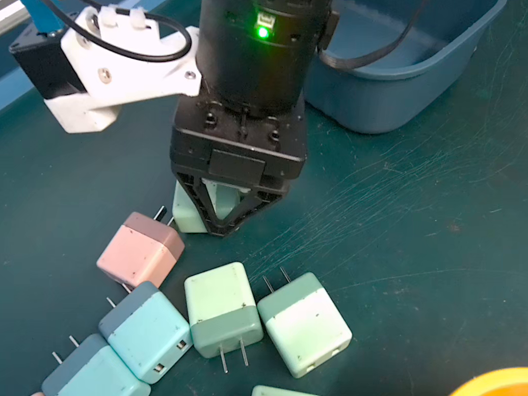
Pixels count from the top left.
Q1. Hey, can you tell me if the pink plug at (140, 251) is wider than 19 mm?
A1. Yes

Q2. Horizontally in the photo, is the path from the loose plugs at (222, 307) to the pink plug at (140, 251) to the right or to the left?
A2. left

Q3. Tell me whether the blue bin at (383, 96) needs to go down or up in the image to reach the pink plug at (140, 251).
A3. down

Q4. in the image, relative to the pink plug at (140, 251), is the blue bin at (383, 96) left or right?
A4. right

Q5. In this photo, which way must the blue bin at (383, 96) travel vertically to reach the loose plugs at (222, 307): up or down?
A5. down

